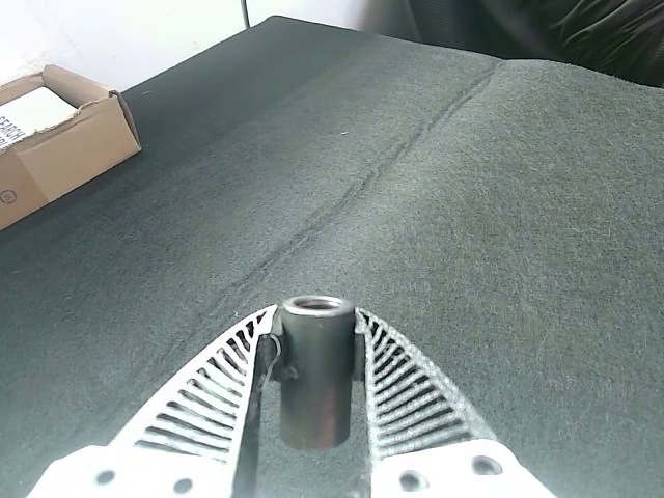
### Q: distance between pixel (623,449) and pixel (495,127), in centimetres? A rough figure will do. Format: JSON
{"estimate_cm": 24}

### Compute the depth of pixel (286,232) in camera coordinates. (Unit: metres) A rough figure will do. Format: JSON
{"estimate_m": 0.31}

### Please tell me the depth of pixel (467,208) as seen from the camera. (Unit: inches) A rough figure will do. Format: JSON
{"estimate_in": 12}

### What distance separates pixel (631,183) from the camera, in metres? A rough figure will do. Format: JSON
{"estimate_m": 0.30}

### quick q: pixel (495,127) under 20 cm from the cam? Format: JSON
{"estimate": false}

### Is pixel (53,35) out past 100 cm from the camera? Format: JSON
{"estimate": false}

